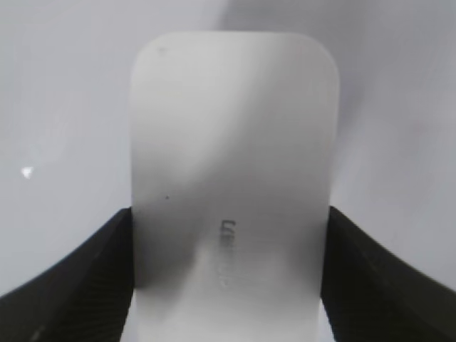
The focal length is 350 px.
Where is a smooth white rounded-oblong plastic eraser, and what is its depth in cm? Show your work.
Pixel: (235, 114)
Edges: (132, 187), (329, 187)
Span in pixels = 329 − 132 = 197 px
Real span ≈ 5.9 cm
Distance from the camera = focal length × real span / span in pixels = 350 × 5.9 / 197 = 10.5 cm
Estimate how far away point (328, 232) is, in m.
0.105
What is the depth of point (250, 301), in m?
0.108
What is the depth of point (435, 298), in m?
0.069
